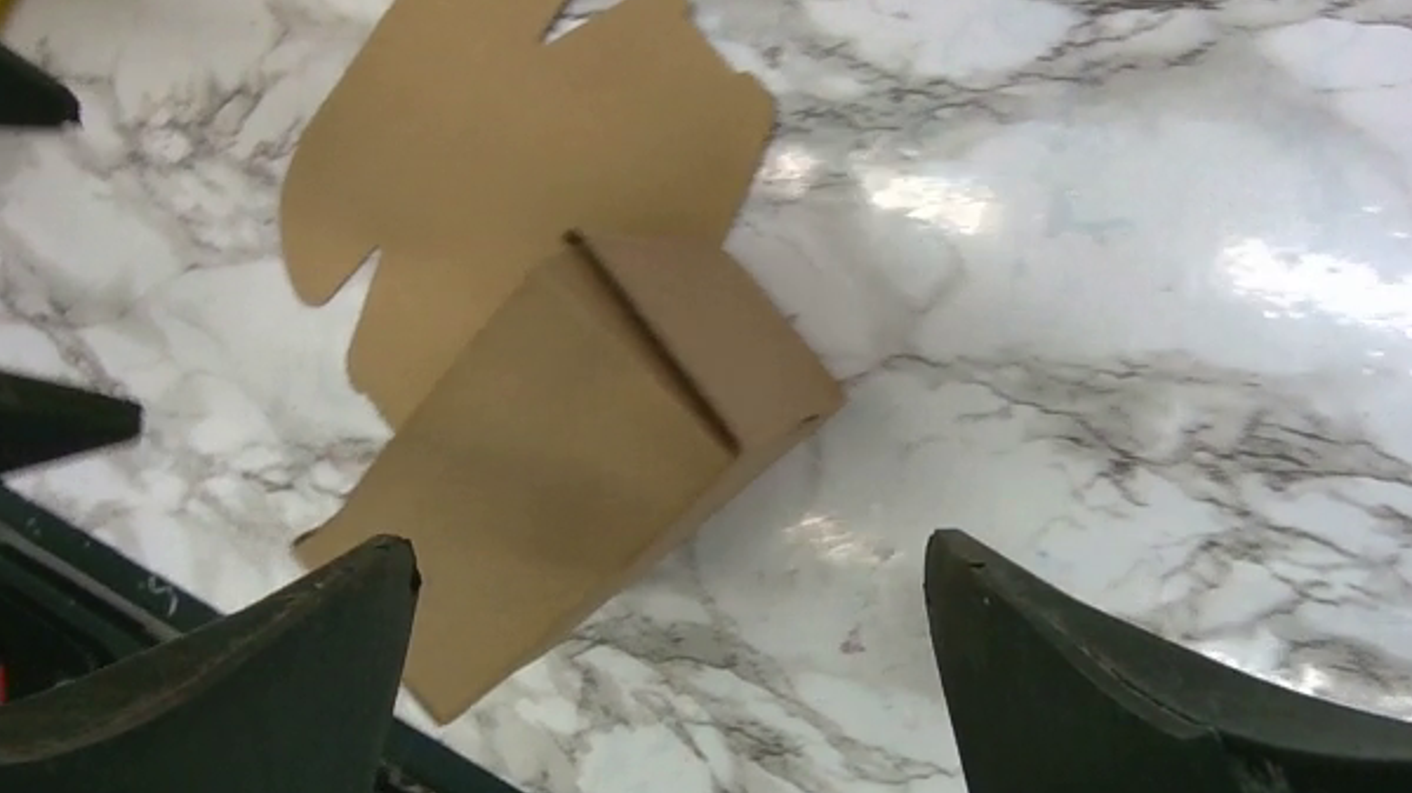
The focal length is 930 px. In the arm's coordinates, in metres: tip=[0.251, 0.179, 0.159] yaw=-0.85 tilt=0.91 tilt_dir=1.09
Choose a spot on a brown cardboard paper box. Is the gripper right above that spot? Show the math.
Brown cardboard paper box: at (584, 394)
Spot straight below the gripper: (885, 470)
Offset right in the picture ~ -0.036 m
Offset up in the picture ~ 0.025 m
Picture right, in the arm's axes = (cos(yaw), sin(yaw)) = (cos(-0.85), sin(-0.85)) = (0.660, -0.751)
Picture up, in the arm's axes = (-sin(yaw), cos(yaw)) = (0.751, 0.660)
Move = offset right * picture right + offset up * picture up = -0.036 * (0.660, -0.751) + 0.025 * (0.751, 0.660) = (-0.005, 0.044) m
Goal = tip + move = (0.251, 0.179) + (-0.005, 0.044) = (0.246, 0.223) m
Distance to move = sqrt((-0.005)**2 + 0.044**2) = 0.044 m
Lined up (within 0.02 m)? 0.044 >= 0.02, so no
